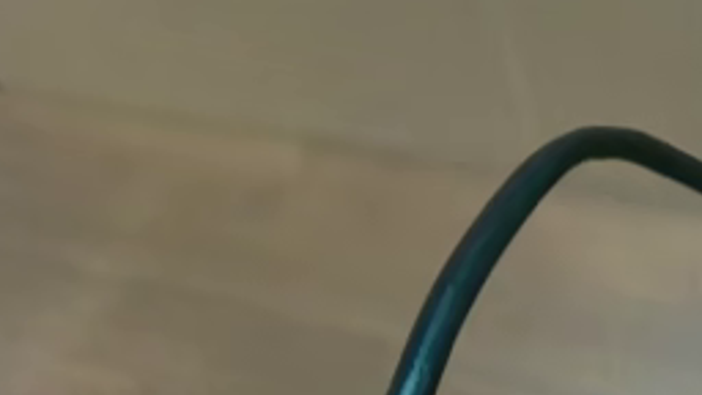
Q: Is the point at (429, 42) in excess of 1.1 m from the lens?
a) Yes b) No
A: b) No
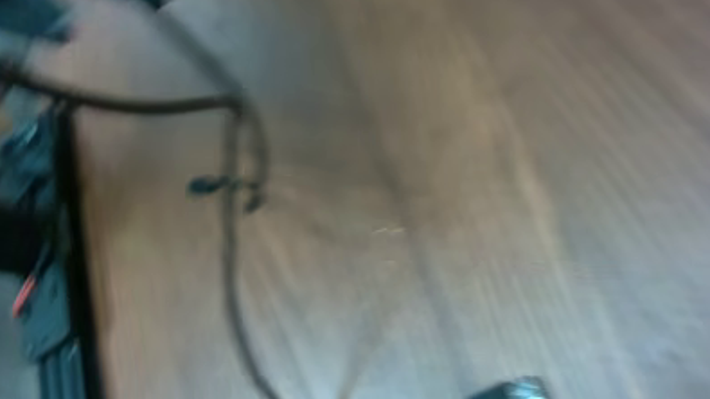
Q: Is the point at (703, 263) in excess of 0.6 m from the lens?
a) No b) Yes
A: a) No
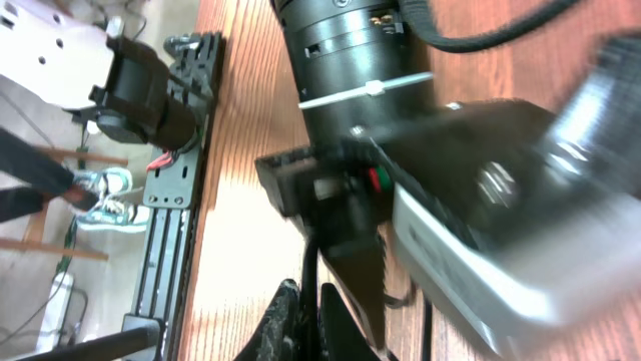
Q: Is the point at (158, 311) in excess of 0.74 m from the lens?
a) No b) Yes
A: a) No
